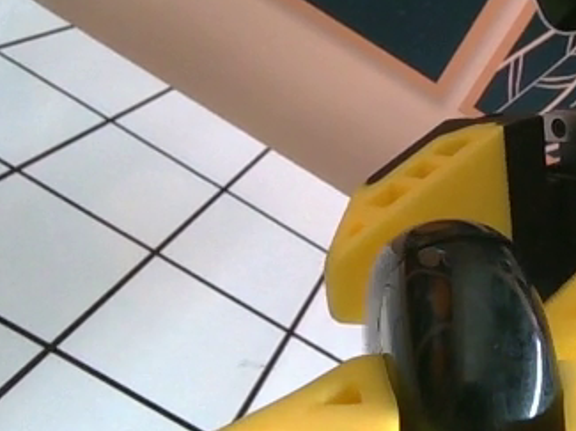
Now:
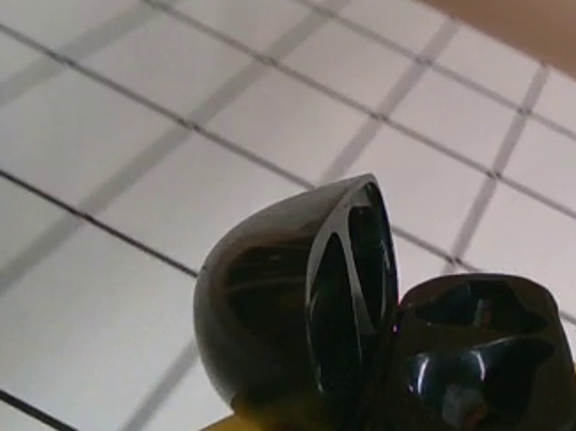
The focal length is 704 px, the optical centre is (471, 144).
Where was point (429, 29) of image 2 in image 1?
[231, 152]
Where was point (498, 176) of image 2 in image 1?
[292, 332]
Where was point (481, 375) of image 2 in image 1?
moved
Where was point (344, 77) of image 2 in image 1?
[115, 196]
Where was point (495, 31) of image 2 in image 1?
[311, 164]
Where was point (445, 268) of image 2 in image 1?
out of view
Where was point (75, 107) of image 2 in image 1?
out of view
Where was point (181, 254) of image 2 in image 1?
out of view
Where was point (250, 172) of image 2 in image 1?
out of view
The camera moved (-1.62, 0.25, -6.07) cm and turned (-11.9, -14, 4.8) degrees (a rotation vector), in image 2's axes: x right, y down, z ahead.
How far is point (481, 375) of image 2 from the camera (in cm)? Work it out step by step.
In image 1: it moved, so can't triangulate
Depth ~ 7.8 cm
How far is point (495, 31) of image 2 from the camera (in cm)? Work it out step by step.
In image 1: (311, 164)
Lens distortion: small
Without the rotation = (311, 164) rotated by (11.9, 14, -4.8) degrees = (481, 23)
Disparity in x = 481 - 495 = -14 px
Pixels from centre = 481 - 471 = 10 px
Depth = (focal length * move right - pixels from centre * move ahead) / disparity = (704 * (-1.62) - 10 * (-6.07)) / (-14) = (-1140.48 - (-60.7)) / (-14) = -1079.78 / (-14) = 77.1 cm
